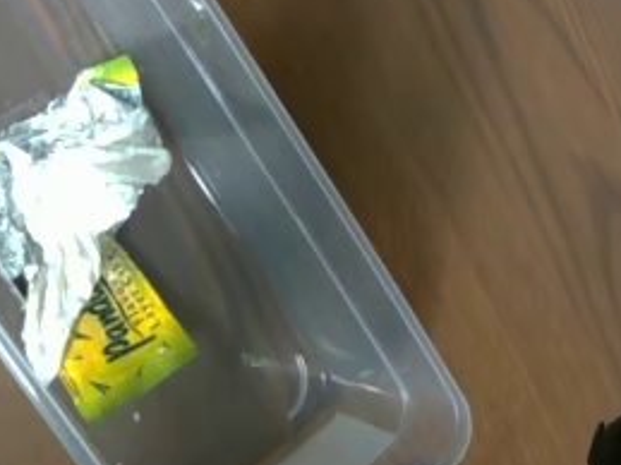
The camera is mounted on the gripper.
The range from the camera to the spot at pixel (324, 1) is 41.8 cm.
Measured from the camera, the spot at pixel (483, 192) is 45.9 cm away.
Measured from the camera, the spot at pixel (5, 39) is 33.9 cm away.
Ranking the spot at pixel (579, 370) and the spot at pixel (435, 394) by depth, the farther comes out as the spot at pixel (579, 370).
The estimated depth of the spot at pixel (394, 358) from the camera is 33.7 cm.
